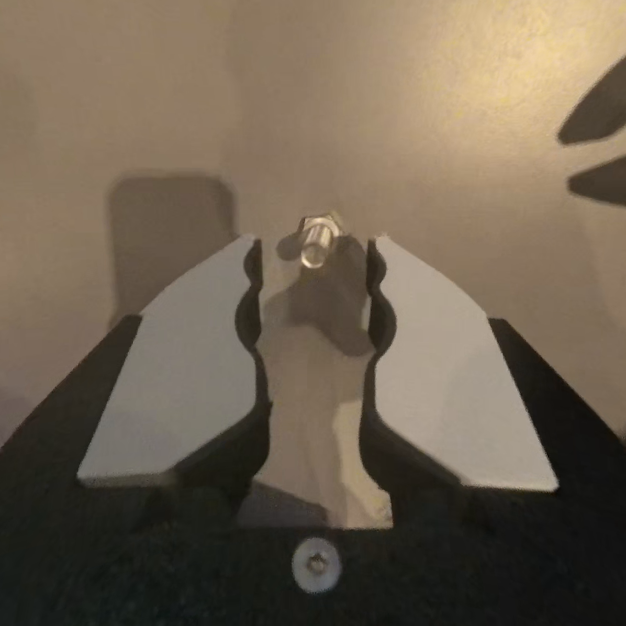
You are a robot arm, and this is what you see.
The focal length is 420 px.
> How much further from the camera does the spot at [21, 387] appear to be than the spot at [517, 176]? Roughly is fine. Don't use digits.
Five centimetres.
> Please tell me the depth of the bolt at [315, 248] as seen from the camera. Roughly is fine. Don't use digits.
Fifteen centimetres.
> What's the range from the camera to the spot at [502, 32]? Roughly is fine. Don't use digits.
Thirteen centimetres.
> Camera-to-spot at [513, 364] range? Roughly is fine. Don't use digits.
Eight centimetres.
